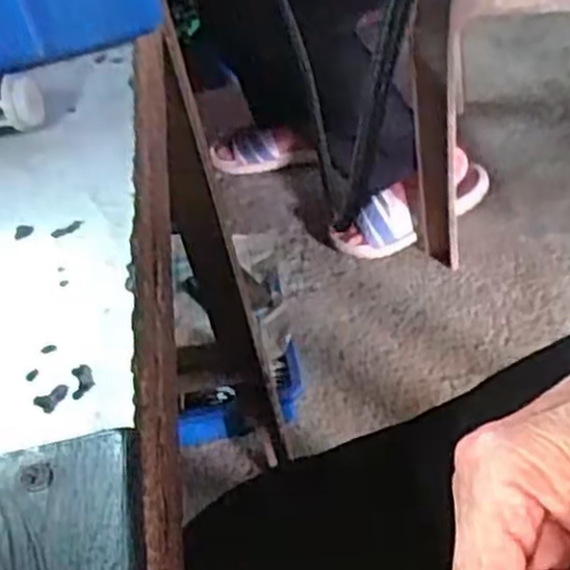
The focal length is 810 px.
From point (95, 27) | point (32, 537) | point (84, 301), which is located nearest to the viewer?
point (32, 537)

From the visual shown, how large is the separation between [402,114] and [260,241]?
27.1 centimetres

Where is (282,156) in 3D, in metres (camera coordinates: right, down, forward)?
(-0.001, -0.226, 1.529)

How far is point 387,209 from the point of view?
1252 mm

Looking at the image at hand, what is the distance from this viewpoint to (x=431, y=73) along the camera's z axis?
110.3 centimetres

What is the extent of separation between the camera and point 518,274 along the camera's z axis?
3.889 feet

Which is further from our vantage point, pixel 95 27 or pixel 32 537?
pixel 95 27

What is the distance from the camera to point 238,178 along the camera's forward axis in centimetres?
153.2

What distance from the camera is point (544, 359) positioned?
0.415 m

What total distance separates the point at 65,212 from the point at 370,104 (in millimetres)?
865

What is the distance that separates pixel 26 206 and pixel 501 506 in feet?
0.674

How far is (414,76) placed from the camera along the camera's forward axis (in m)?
1.100

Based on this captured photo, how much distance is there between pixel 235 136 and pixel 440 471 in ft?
3.871

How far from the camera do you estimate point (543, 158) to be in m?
1.395

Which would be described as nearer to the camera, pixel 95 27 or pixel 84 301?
pixel 84 301

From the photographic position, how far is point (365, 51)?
1059 mm

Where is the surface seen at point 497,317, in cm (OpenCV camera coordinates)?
(30.2, 4.8, 113.1)

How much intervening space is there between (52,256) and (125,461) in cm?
10.8

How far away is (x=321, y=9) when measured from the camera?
99.7 cm

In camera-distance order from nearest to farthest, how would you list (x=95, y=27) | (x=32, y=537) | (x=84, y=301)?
(x=32, y=537) → (x=84, y=301) → (x=95, y=27)

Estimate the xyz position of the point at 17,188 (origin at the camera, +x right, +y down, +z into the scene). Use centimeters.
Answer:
(-10.2, -3.5, 32.6)

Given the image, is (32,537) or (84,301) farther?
(84,301)

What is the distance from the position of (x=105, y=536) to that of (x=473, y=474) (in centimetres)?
10.2
